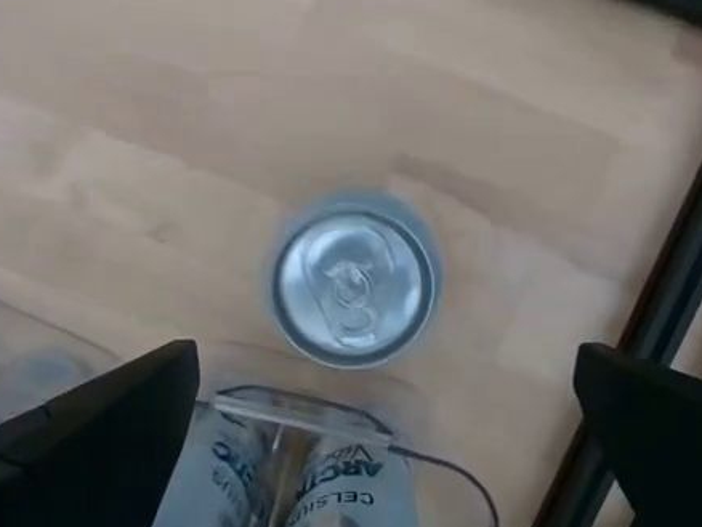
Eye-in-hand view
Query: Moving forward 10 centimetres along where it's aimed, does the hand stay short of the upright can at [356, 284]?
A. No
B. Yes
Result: A
